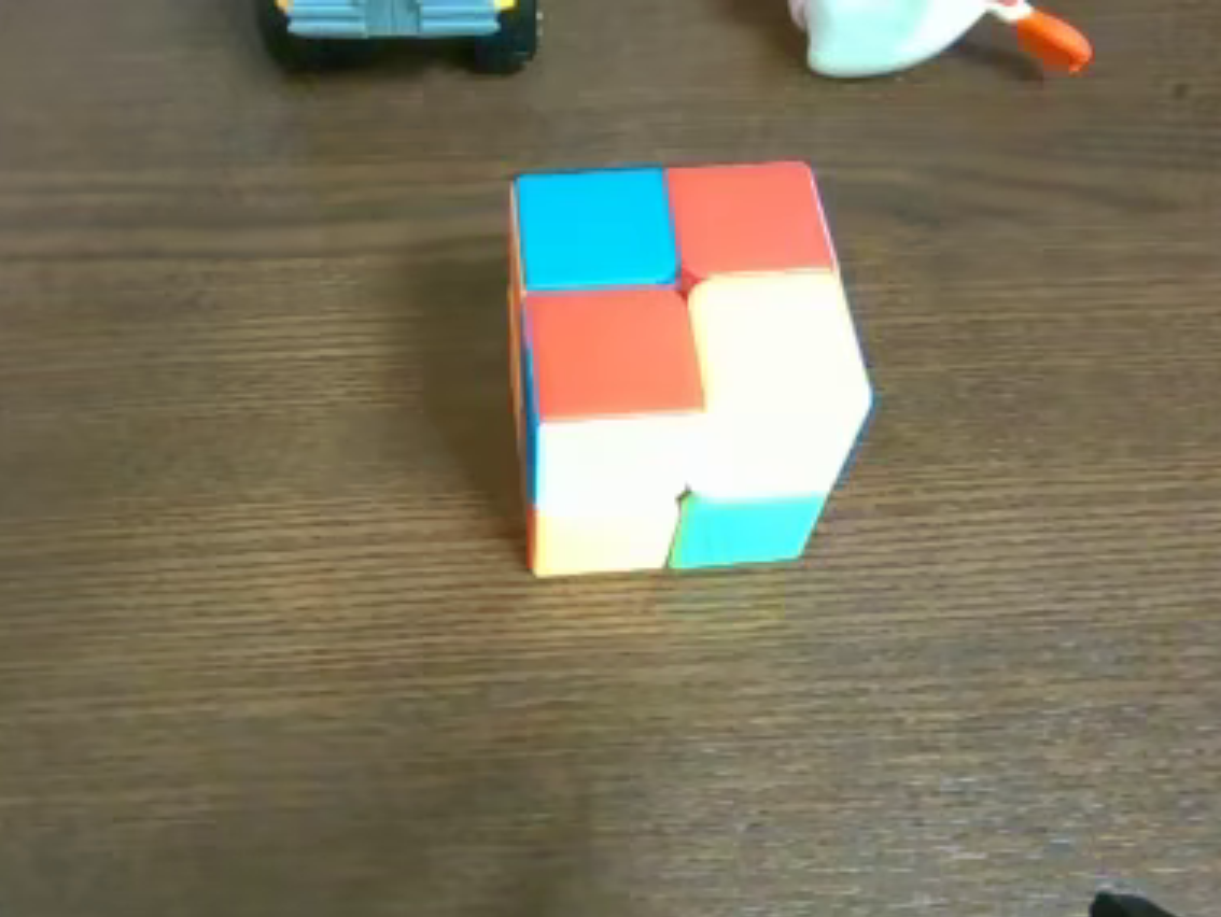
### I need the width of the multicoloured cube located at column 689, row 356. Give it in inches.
2.0 inches.

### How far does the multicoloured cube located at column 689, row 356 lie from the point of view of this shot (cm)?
15.5 centimetres.

